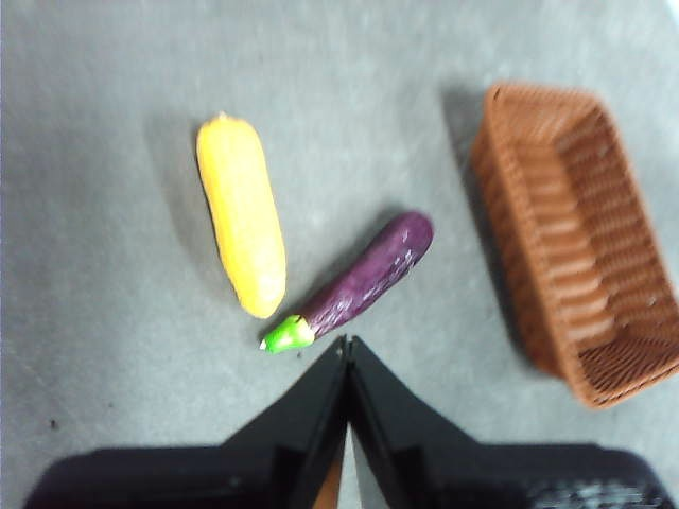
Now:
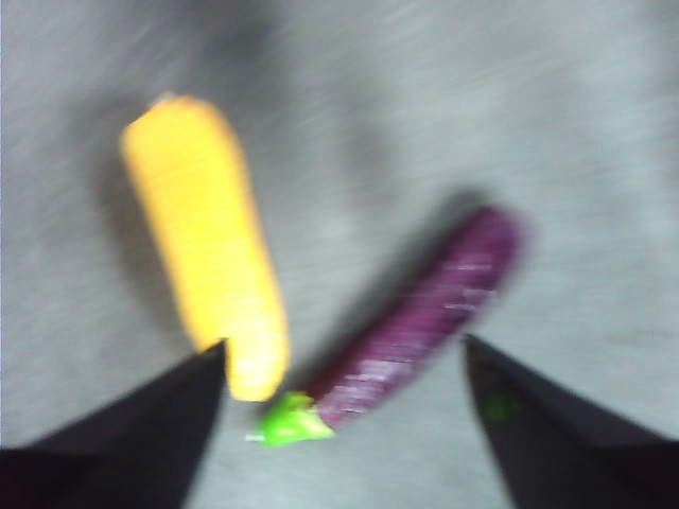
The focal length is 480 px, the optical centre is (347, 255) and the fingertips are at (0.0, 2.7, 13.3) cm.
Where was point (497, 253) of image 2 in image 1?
[419, 233]
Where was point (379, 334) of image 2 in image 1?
[348, 274]
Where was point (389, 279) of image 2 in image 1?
[346, 254]
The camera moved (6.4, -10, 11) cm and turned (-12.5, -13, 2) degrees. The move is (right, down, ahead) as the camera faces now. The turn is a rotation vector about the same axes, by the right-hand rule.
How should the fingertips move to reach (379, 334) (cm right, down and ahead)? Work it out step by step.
In image 1: (348, 274)
Lens distortion: small
Corrected for the turn = (348, 274) rotated by (12.5, 13, -2) degrees = (459, 165)
Disparity in y = 165 − 334 = -169 px
Pixels from centre = 165 − 255 = -90 px
Depth = (focal length × move down − pixels from centre × move ahead) ÷ disparity = (480 × (-10) − (-90) × 11) ÷ (-169) = (-4800 − (-990)) ÷ (-169) = -3810 ÷ (-169) = 22.5 cm
Right of the camera = (x − centre x) × depth ÷ focal length = (379 − 347) × 22.5 ÷ 480 = 1.5 cm
Down from the camera = (y − centre y) × depth ÷ focal length = (334 − 255) × 22.5 ÷ 480 = 3.7 cm
From the fingertips = (right, down, depth) − fingertips = (1.5, 3.7, 22.5) − (0.0, 2.7, 13.3) = (1.5, 1.0, 9.2) cm
Between the fingers? no
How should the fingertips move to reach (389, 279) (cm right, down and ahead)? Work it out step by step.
In image 1: (346, 254)
Lens distortion: small
Corrected for the turn = (346, 254) rotated by (12.5, 13, -2) degrees = (457, 144)
Disparity in y = 144 − 279 = -135 px
Pixels from centre = 144 − 255 = -111 px
Depth = (focal length × move down − pixels from centre × move ahead) ÷ disparity = (480 × (-10) − (-111) × 11) ÷ (-135) = (-4800 − (-1221)) ÷ (-135) = -3579 ÷ (-135) = 26.5 cm
Right of the camera = (x − centre x) × depth ÷ focal length = (389 − 347) × 26.5 ÷ 480 = 2.3 cm
Down from the camera = (y − centre y) × depth ÷ focal length = (279 − 255) × 26.5 ÷ 480 = 1.3 cm
From the fingertips = (right, down, depth) − fingertips = (2.3, 1.3, 26.5) − (0.0, 2.7, 13.3) = (2.3, -1.4, 13.2) cm
Between the fingers? no
